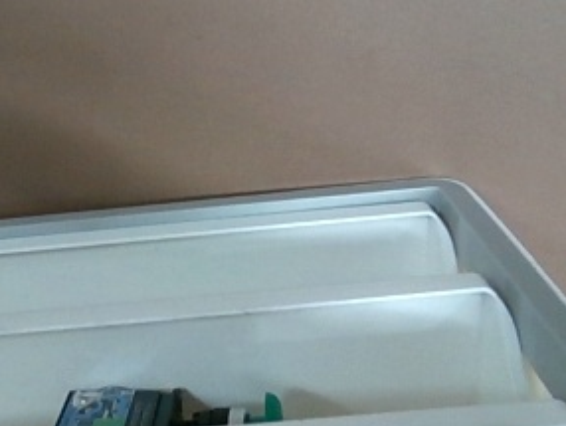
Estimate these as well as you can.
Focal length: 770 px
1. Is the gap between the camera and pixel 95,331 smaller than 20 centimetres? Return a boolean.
False
